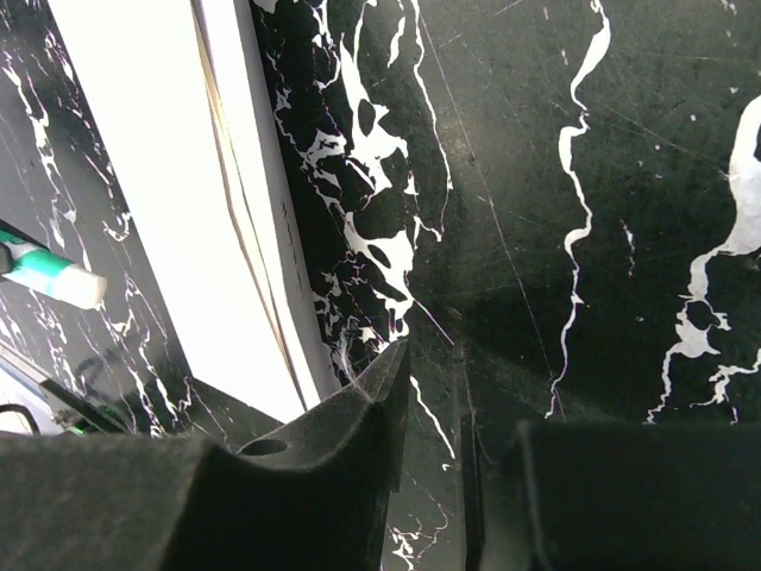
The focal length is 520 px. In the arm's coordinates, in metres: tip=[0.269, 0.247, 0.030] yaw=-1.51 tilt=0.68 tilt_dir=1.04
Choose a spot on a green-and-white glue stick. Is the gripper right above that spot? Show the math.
Green-and-white glue stick: at (45, 273)
Where the gripper would land: (457, 326)
Error right in the picture ≈ -0.209 m
Error up in the picture ≈ -0.024 m, after correcting for the viewing angle (in raw pixels, the point is above the landing spot)
Picture right, in the arm's axes = (cos(yaw), sin(yaw)) = (cos(-1.51), sin(-1.51)) = (0.061, -0.998)
Picture up, in the arm's axes = (-sin(yaw), cos(yaw)) = (0.998, 0.061)
Move = error right × picture right + error up × picture up = -0.209 × (0.061, -0.998) + (-0.024) × (0.998, 0.061) = (-0.037, 0.207) m
Target = tip + move = (0.269, 0.247) + (-0.037, 0.207) = (0.232, 0.454) m
Distance to move = √((-0.037)² + 0.207²) = 0.210 m
Lined up (within 0.02 m)? 0.210 ≥ 0.02, so no
